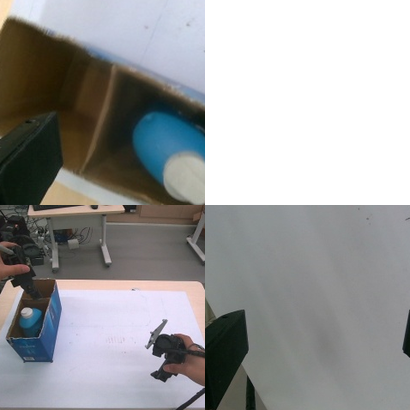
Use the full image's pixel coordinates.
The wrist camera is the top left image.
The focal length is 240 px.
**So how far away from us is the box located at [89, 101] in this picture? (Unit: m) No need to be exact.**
Around 0.37 metres.

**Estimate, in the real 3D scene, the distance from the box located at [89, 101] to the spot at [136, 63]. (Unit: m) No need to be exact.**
The distance is about 0.09 metres.

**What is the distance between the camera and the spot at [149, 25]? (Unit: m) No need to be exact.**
I'd estimate 0.33 metres.

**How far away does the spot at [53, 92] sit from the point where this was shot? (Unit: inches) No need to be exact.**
Around 14 inches.

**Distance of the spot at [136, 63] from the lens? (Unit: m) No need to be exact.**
0.34 metres from the camera.

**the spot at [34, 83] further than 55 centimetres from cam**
no

